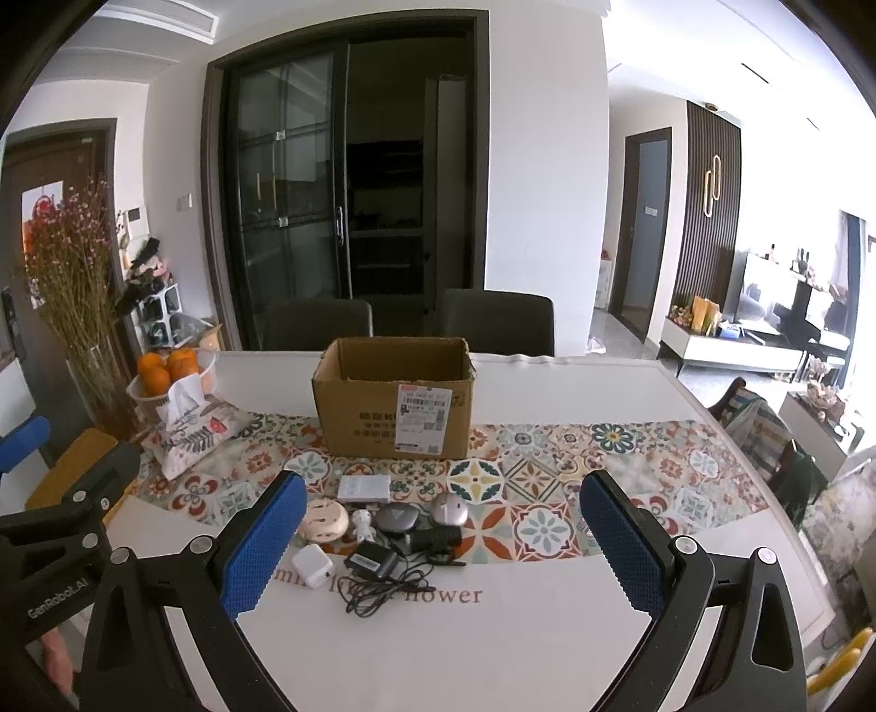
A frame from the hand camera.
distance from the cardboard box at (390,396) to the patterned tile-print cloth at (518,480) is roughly 9.3 inches
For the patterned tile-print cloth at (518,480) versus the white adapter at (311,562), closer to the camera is the white adapter.
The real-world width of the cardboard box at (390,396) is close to 9.2 inches.
